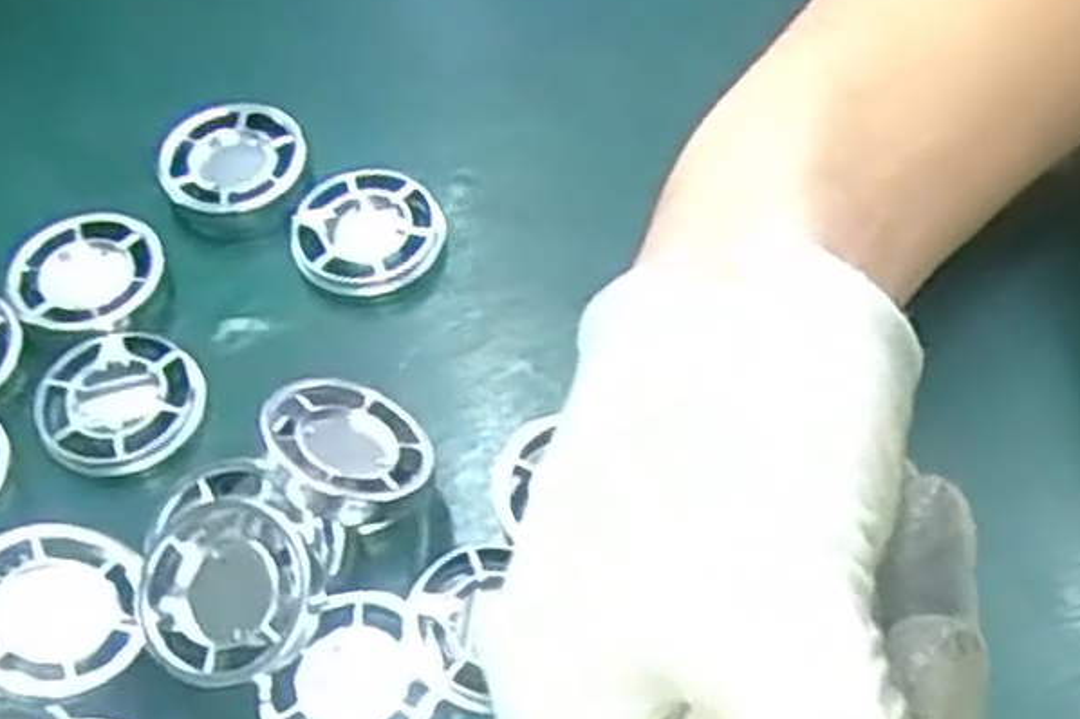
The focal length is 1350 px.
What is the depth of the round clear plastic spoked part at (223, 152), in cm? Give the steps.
Endpoints: (156, 159), (307, 158)
Actual size ≈ 4.1 cm
Size in the image = √((307 - 156)² + (159 - 158)²) = 151 px
Distance from the camera = focal length × actual size / size in the image = 1350 × 4.1 / 151 = 36.7 cm
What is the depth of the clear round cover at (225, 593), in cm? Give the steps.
Endpoints: (225, 497), (225, 687)
Actual size ≈ 4.1 cm
Size in the image = 687 - 497 = 190 px
Distance from the camera = focal length × actual size / size in the image = 1350 × 4.1 / 190 = 29.1 cm
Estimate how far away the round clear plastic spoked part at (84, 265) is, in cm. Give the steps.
Endpoints: (5, 273), (165, 273)
Actual size ≈ 4.1 cm
Size in the image = 165 - 5 = 160 px
Distance from the camera = focal length × actual size / size in the image = 1350 × 4.1 / 160 = 34.6 cm
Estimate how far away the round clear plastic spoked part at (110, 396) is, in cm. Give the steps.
Endpoints: (32, 404), (207, 404)
Actual size ≈ 4.3 cm
Size in the image = 207 - 32 = 175 px
Distance from the camera = focal length × actual size / size in the image = 1350 × 4.3 / 175 = 33.2 cm
